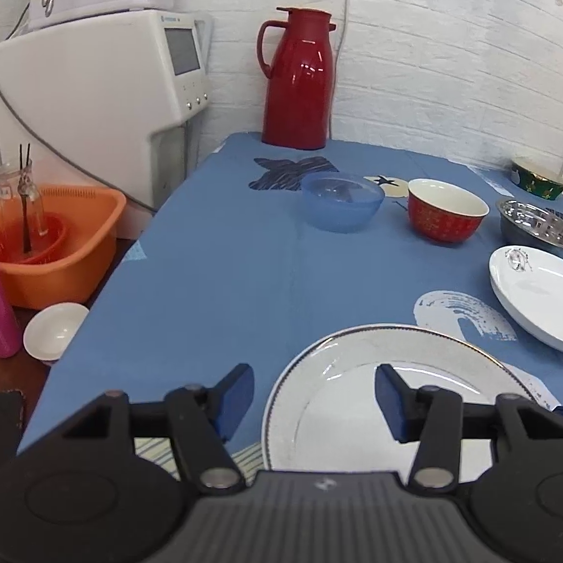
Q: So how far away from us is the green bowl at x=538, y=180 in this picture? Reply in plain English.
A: Estimated at 0.726m.
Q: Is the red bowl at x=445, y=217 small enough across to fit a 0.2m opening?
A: yes
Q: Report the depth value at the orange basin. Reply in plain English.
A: 0.451m.
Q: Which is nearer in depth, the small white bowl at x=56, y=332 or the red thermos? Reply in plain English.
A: That would be the small white bowl.
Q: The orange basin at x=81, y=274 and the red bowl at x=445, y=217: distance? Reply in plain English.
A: Estimated: 0.507m.
